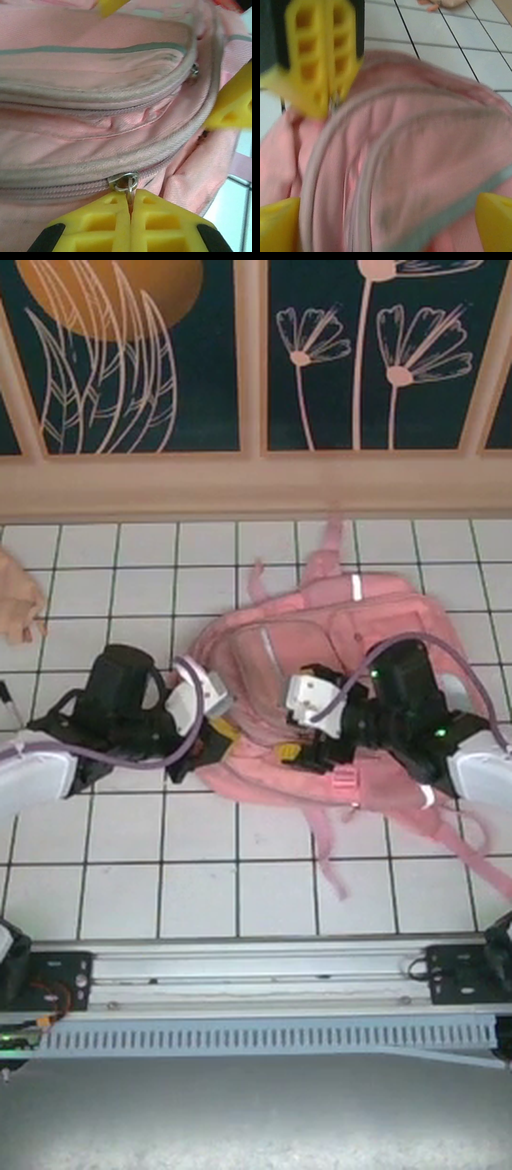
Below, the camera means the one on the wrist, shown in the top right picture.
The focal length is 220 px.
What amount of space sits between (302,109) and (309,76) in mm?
21

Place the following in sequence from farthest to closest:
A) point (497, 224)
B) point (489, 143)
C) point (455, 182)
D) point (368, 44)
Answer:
point (368, 44), point (489, 143), point (455, 182), point (497, 224)

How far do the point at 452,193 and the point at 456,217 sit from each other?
0.057 ft

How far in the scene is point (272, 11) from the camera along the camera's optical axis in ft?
0.288

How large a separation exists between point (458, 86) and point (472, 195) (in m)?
0.130

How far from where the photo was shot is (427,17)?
0.428 metres

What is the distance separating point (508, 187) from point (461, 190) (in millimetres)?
60

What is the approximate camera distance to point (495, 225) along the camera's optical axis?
3.03 inches

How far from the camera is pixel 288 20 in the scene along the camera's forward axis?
9.3 cm

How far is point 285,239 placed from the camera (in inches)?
3.04

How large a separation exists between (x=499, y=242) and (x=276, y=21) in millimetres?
117

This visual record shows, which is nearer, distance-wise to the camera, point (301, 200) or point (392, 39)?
point (301, 200)

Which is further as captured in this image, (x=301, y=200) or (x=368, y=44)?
(x=368, y=44)

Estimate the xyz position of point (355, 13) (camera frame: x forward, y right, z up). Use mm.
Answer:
(119, -16, 60)

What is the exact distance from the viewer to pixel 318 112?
0.398 feet

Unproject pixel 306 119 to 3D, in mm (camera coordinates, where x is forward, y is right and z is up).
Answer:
(152, -54, 5)

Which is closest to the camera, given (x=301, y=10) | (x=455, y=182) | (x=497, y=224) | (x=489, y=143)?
(x=497, y=224)

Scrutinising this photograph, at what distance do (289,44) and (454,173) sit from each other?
15.0cm

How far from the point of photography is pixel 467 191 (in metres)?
0.182

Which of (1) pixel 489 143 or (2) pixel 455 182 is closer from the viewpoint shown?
(2) pixel 455 182

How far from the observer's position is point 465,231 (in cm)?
17.0

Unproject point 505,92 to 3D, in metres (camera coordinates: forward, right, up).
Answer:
(0.382, 0.204, 0.057)

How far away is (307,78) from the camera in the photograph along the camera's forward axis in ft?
0.373
